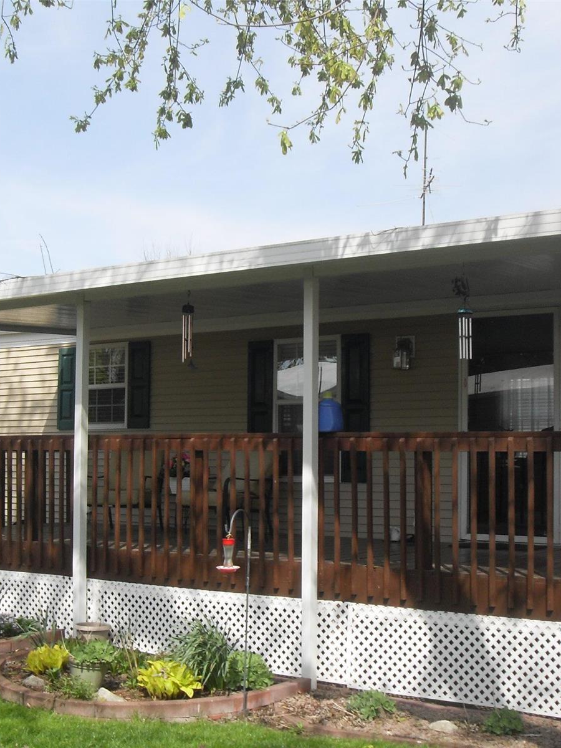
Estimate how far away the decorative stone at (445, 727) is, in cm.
642.0
